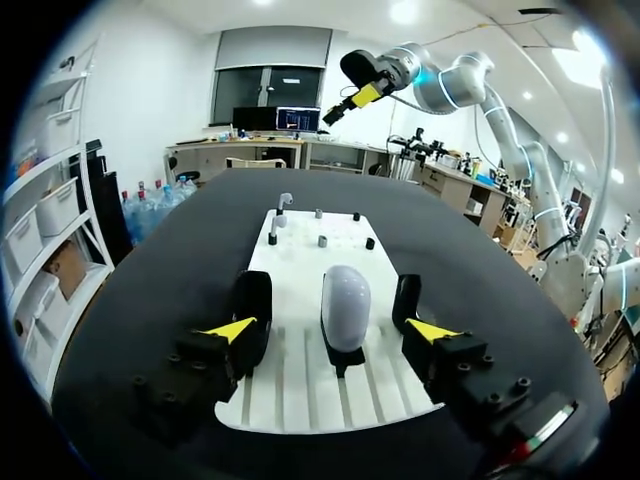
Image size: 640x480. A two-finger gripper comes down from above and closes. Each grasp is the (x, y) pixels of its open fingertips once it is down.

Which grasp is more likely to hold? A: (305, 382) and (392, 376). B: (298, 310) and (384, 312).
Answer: B

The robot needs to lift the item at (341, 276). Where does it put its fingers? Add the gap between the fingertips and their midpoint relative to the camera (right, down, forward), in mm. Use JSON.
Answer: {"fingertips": [[307, 319], [377, 321]], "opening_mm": 46, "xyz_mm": [9, 49, 128]}

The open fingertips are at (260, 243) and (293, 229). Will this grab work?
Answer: Yes

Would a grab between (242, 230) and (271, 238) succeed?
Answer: No

